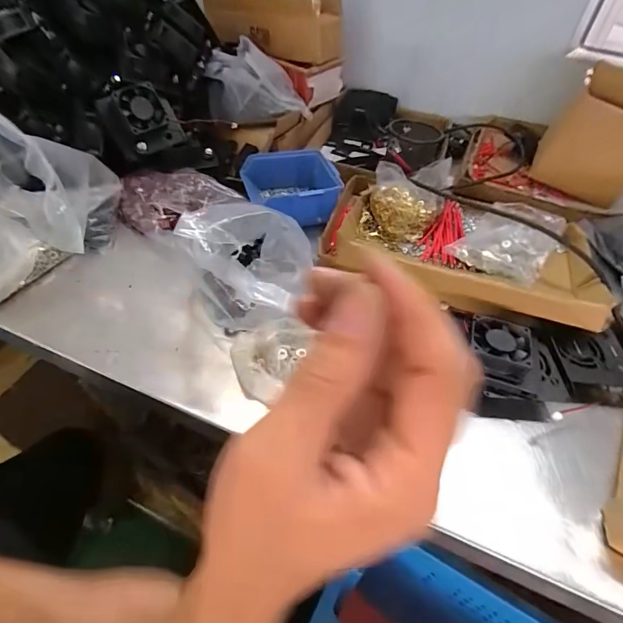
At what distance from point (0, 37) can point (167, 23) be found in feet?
0.802

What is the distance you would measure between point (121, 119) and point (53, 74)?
128 millimetres

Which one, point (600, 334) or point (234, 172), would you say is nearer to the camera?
point (600, 334)

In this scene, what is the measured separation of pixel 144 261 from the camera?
0.562m

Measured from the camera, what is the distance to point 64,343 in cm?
45.6

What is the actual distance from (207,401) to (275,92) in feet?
1.849

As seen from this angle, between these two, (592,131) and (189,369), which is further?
(592,131)

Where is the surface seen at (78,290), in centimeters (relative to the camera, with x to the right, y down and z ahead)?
(-29.8, -2.6, 52.8)

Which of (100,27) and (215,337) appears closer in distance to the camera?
(215,337)

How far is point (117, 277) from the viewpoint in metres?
0.551

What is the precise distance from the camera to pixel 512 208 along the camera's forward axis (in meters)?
0.585

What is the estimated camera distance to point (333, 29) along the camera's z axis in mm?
832

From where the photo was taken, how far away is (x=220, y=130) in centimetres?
68.7

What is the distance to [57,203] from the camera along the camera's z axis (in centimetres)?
46.2

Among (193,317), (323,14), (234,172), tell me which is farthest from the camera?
(323,14)

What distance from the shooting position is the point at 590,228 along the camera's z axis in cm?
64.3

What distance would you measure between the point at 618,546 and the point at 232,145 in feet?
2.340

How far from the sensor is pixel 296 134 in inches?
30.32

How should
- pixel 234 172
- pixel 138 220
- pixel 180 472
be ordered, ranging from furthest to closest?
pixel 180 472, pixel 234 172, pixel 138 220

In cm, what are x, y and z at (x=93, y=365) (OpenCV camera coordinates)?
(-23.2, 5.8, 43.9)

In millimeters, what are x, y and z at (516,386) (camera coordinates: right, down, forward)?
(209, 76, 418)

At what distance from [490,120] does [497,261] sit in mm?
405
